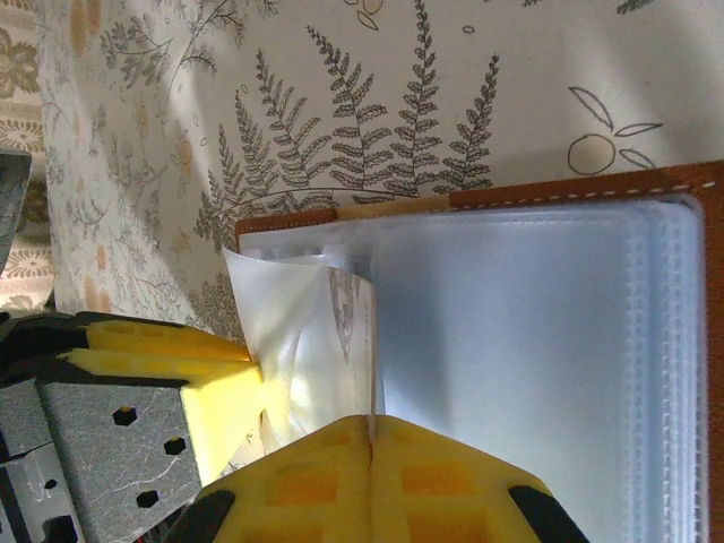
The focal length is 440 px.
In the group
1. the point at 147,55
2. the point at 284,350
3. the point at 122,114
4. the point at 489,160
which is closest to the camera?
the point at 489,160

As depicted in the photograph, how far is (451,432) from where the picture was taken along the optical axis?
10.9 cm

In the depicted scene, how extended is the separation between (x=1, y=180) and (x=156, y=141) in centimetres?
11.9

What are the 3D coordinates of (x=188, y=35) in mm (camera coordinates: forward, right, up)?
(194, -79, 105)

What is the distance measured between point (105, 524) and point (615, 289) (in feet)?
0.480

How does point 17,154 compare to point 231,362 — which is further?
point 231,362

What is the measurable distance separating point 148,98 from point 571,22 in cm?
21.9

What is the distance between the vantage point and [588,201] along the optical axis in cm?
8.4

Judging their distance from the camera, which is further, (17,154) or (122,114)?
(122,114)

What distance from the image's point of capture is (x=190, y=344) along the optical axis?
16.8 centimetres

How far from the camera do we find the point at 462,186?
0.105 m

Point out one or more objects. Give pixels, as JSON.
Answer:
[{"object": "thin clear plastic sleeve", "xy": [296, 325]}]

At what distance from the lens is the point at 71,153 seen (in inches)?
14.09

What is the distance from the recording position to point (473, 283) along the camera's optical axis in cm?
10.0

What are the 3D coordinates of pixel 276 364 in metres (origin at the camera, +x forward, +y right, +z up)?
(0.151, -0.030, -0.032)

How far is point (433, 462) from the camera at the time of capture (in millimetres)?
71

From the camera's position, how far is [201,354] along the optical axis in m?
0.164

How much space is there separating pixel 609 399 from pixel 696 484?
0.058 feet
